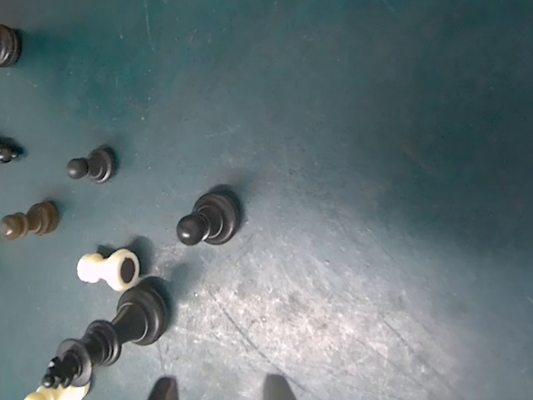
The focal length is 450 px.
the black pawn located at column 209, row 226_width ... 2.0 cm.
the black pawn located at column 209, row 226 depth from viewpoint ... 18.1 cm.
